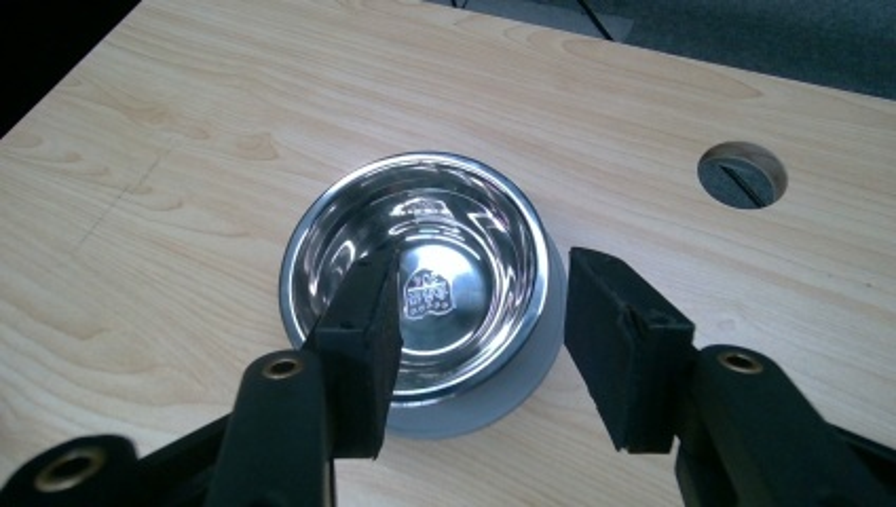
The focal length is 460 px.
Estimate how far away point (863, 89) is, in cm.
104.7
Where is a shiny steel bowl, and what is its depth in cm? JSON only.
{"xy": [427, 205], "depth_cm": 26.8}
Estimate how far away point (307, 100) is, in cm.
35.9
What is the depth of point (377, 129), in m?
0.34
